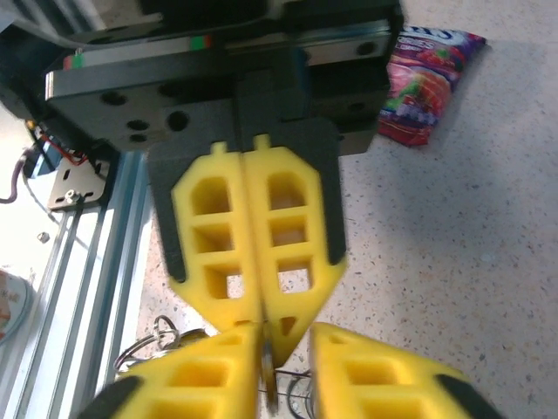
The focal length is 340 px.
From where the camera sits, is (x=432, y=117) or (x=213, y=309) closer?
(x=213, y=309)

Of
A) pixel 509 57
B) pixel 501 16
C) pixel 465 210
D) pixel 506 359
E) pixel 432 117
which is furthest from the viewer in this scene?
pixel 501 16

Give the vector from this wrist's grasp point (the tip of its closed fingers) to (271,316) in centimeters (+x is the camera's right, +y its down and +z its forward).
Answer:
(-0.4, -0.6, 0.3)

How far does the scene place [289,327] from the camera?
9.8cm

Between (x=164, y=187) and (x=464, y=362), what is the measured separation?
0.225 m

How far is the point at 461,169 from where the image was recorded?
0.295 meters

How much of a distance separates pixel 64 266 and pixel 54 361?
0.088m

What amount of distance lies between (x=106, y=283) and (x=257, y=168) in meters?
0.277

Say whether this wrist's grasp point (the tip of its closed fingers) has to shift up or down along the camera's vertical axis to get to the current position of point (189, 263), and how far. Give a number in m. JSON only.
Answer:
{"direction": "up", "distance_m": 0.021}

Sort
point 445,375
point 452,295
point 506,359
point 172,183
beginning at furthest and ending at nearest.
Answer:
1. point 452,295
2. point 506,359
3. point 172,183
4. point 445,375

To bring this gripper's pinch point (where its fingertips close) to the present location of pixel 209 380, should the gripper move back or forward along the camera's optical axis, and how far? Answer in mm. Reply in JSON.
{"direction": "back", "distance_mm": 20}

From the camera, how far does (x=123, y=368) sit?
0.266m

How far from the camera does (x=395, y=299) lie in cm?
25.1

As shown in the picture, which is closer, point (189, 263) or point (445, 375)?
point (445, 375)

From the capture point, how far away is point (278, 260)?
0.312ft

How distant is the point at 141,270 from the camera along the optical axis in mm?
310

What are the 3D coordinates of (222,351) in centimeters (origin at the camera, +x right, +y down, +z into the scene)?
(-1.2, 3.0, 7.3)

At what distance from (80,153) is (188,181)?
0.352 metres

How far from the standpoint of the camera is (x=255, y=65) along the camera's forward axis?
0.317 ft

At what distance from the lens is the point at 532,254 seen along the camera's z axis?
0.812ft

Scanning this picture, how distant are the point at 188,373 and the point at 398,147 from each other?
0.297 meters

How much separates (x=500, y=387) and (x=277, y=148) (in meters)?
0.221

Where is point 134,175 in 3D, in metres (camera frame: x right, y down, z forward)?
(-0.163, -0.042, 0.381)

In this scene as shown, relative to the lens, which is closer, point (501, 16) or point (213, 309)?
point (213, 309)

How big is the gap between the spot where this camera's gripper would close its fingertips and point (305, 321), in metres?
0.008

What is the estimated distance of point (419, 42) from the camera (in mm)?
340

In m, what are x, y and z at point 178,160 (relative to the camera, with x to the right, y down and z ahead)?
(-0.028, -0.015, 0.094)
